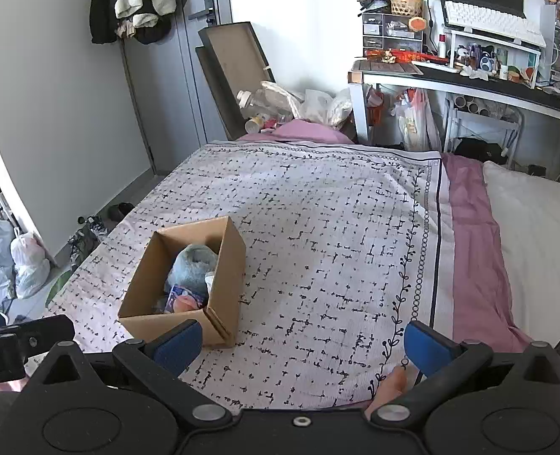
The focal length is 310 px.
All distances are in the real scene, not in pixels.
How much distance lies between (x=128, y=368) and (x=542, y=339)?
1.769 ft

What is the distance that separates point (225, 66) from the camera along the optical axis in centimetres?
105.6

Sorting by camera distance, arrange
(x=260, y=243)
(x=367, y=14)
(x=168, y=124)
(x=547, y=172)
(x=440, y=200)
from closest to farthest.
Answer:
1. (x=260, y=243)
2. (x=440, y=200)
3. (x=367, y=14)
4. (x=547, y=172)
5. (x=168, y=124)

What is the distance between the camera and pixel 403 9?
85.6 centimetres

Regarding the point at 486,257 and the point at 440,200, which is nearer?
the point at 486,257

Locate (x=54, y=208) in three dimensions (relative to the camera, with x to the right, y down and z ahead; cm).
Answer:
(-117.3, -11.7, 132.0)

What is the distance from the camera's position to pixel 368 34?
941 millimetres

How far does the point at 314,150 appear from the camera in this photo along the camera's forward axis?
884mm

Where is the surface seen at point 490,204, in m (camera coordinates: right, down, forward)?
(0.450, -0.056, 0.565)

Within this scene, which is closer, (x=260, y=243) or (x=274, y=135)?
(x=260, y=243)

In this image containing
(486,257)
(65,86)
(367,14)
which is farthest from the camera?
(65,86)

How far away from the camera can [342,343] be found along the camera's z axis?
1.334 ft

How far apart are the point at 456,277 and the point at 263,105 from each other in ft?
3.13

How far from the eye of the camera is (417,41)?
0.90 m

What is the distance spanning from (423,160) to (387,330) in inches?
21.03

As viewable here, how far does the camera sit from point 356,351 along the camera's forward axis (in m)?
0.40

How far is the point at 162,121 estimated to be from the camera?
5.666ft

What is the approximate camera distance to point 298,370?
38.0 cm

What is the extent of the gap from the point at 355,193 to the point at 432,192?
0.614 feet

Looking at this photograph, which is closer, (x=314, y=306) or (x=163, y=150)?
(x=314, y=306)

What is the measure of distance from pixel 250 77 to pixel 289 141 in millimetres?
463

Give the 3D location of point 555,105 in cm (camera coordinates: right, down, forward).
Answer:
(79.5, -38.1, 60.4)

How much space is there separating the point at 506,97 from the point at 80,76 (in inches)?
72.75
